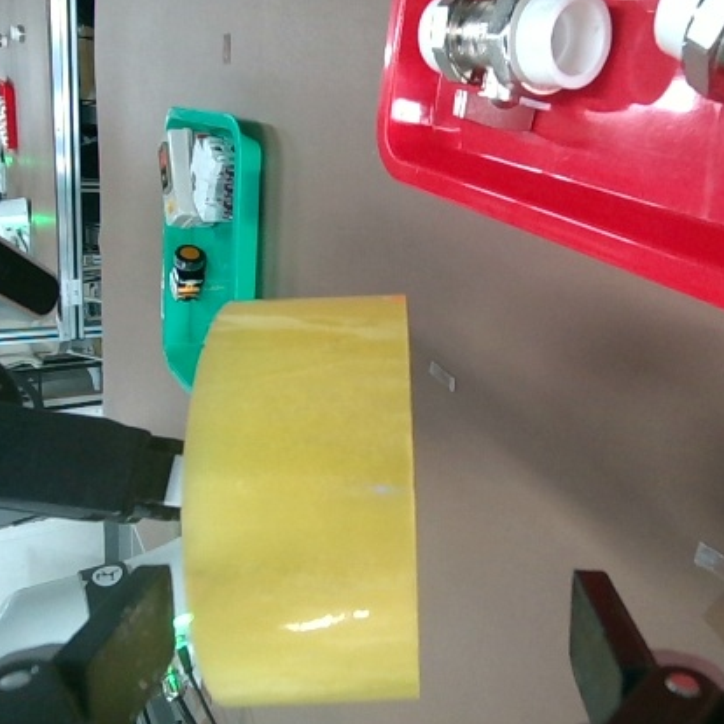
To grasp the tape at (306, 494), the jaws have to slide left.
